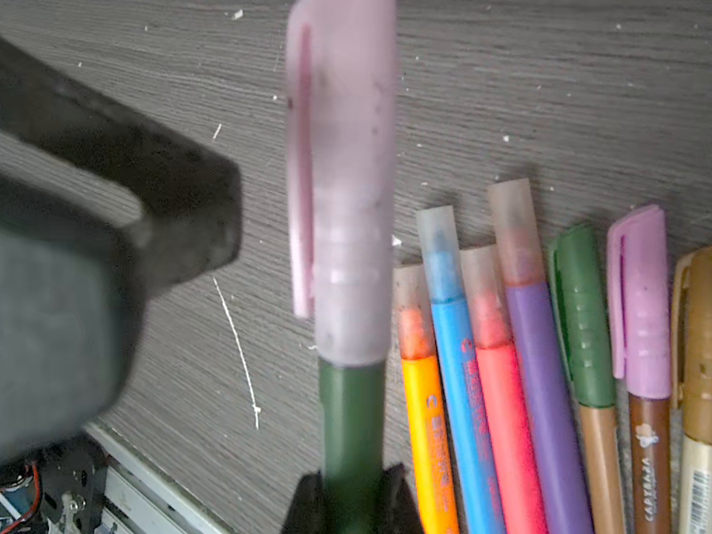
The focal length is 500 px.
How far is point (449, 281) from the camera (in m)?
0.19
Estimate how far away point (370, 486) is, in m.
0.08
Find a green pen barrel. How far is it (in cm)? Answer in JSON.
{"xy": [350, 386], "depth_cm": 8.1}
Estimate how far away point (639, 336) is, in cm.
16.1
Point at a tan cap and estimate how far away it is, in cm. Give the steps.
Location: (706, 272)
Edges: (701, 442), (708, 247)
Apparent size = √((708 - 701)² + (442 - 247)²) = 195 px
Real size ≈ 5.7 cm
Depth = focal length · real size / apparent size = 500 · 5.7 / 195 = 14.6 cm
